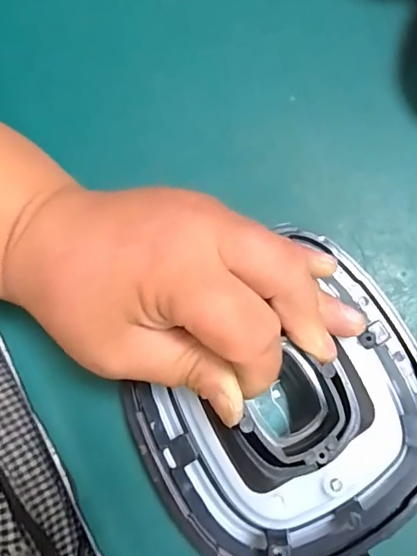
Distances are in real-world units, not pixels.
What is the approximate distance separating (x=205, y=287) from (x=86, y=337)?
5.1 cm

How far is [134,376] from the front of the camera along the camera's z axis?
0.197 meters

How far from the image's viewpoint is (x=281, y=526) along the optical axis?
21.7 cm

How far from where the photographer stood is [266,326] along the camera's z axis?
17.1 cm

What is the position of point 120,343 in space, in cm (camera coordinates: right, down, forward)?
(-3.2, 2.3, 18.7)

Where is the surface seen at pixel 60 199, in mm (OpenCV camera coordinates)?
(-61, -34, 201)

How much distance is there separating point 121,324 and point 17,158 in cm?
8.8

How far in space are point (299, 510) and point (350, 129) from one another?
202 millimetres

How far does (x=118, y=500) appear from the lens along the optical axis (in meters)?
0.239

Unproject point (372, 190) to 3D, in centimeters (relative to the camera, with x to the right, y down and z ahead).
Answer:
(9.4, -5.2, 26.6)

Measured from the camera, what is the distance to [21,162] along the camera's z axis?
0.676ft

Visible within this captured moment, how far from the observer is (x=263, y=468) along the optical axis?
0.691 feet

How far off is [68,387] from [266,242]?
0.133 m

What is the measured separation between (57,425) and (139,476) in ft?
0.156

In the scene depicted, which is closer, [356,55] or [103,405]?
[103,405]

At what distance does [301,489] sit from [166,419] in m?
0.066

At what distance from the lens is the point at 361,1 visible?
0.917 feet

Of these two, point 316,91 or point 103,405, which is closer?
point 103,405

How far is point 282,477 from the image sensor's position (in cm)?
20.9

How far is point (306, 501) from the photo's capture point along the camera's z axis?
20.9 centimetres
